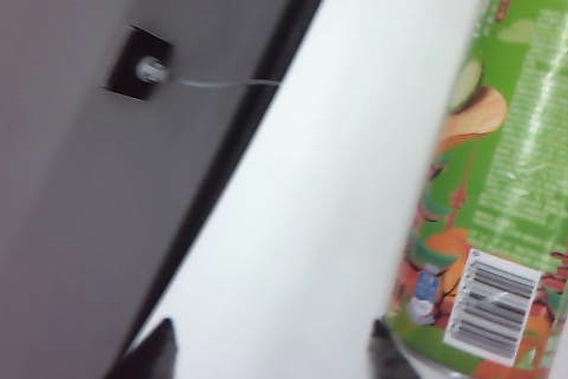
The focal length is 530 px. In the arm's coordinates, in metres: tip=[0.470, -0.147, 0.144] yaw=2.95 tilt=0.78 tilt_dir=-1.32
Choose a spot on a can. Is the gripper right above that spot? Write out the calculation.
Can: pixel (541, 96)
Going straight down, the gripper lands at: (416, 280)
Offset right in the image ≈ 0.047 m
Offset up in the image ≈ 0.067 m
Image right, in the arm's axes = (cos(yaw), sin(yaw)) = (cos(2.95), sin(2.95)) = (-0.982, 0.190)
Image up, in the arm's axes = (-sin(yaw), cos(yaw)) = (-0.190, -0.982)
Move = offset right * image right + offset up * image up = 0.047 * (-0.982, 0.190) + 0.067 * (-0.190, -0.982) = (-0.059, -0.057) m
Target = tip + move = (0.470, -0.147) + (-0.059, -0.057) = (0.411, -0.204) m
Length of the move = sqrt((-0.059)^2 + (-0.057)^2) = 0.082 m
Lined up (within 0.02 m)? 0.082 >= 0.02, so no
